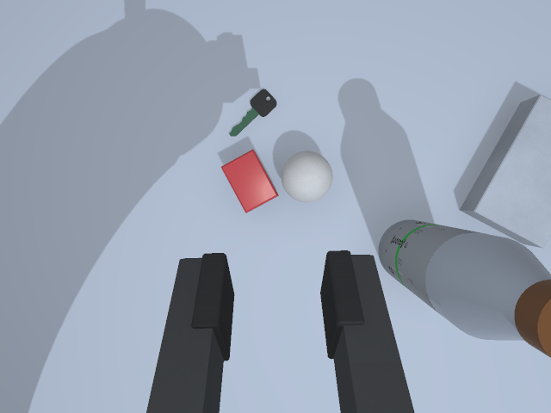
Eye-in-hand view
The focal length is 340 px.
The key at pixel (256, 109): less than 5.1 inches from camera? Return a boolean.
False

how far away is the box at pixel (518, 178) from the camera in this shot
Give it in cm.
27.0 centimetres

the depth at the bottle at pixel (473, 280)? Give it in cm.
16.2 centimetres

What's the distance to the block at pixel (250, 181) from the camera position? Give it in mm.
283 millimetres

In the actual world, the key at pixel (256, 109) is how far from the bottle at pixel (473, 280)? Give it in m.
0.215 metres

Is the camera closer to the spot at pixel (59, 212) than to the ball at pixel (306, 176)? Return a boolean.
False

